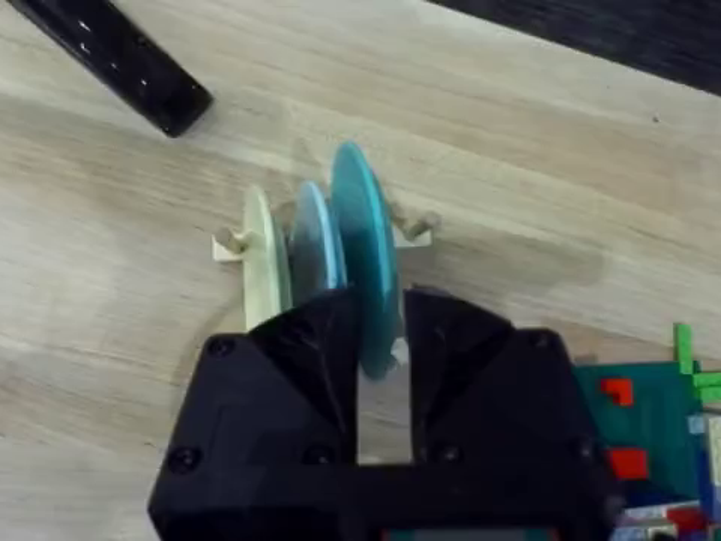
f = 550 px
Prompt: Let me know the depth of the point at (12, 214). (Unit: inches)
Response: About 12.4 in.

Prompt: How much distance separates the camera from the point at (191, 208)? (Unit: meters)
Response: About 0.327 m.

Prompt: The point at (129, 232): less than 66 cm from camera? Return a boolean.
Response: True

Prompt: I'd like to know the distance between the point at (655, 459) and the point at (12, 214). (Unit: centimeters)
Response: About 41.2 cm.

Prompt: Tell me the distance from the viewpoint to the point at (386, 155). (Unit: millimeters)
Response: About 343 mm.

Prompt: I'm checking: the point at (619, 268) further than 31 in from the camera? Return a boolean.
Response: False

